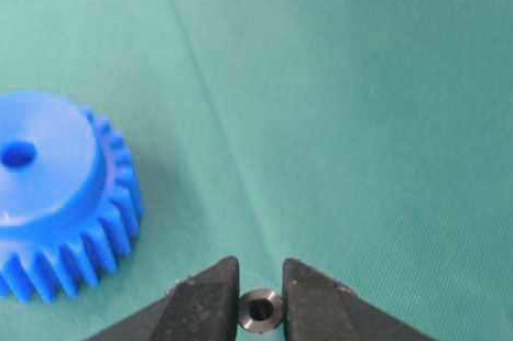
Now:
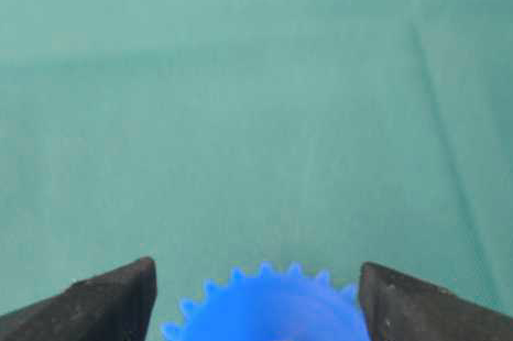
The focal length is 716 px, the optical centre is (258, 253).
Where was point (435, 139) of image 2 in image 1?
[172, 18]
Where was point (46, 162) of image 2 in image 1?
out of view
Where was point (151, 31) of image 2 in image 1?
out of view
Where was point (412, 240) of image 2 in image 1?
[154, 90]
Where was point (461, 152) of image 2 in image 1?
[192, 25]
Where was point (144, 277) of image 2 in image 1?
on the gripper
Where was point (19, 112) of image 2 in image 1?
out of view
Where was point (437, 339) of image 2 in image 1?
on the gripper
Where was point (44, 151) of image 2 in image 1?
out of view
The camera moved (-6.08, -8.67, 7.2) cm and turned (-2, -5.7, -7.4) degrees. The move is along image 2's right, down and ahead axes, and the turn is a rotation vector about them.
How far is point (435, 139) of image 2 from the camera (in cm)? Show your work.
In image 1: (172, 18)
Lens distortion: small
With the camera's turn undone = (172, 18) rotated by (2, 5.7, 7.4) degrees = (276, -13)
Shift in x = 276 - 435 = -159 px
Pixels from centre = 276 - 258 = 18 px
Depth = (focal length * move right - pixels from centre * move ahead) / shift = (716 * (-6.08) - 18 * 7.2) / (-159) = (-4353.28 - 129.6) / (-159) = -4482.88 / (-159) = 28.2 cm
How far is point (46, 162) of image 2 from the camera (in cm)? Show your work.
In image 1: out of view, so can't triangulate
Depth by eye ≈ 28.1 cm
